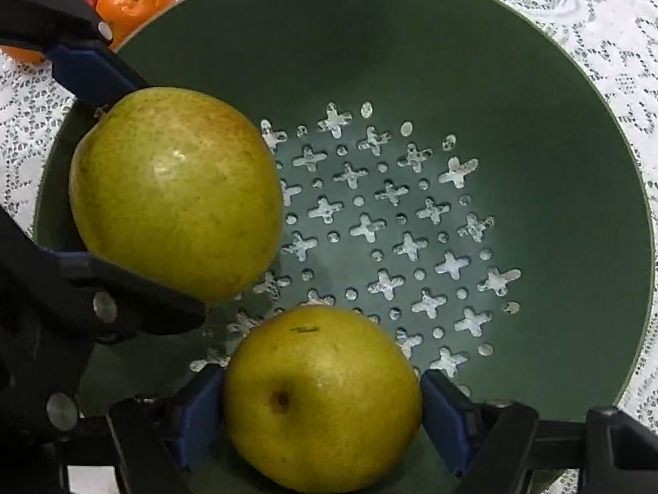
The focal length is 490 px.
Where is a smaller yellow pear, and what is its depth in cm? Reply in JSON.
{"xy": [321, 400], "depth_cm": 11.8}
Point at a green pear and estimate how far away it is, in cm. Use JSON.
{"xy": [174, 191], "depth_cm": 12.2}
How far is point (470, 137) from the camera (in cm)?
20.7
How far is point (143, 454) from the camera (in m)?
0.073
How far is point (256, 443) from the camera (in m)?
0.124
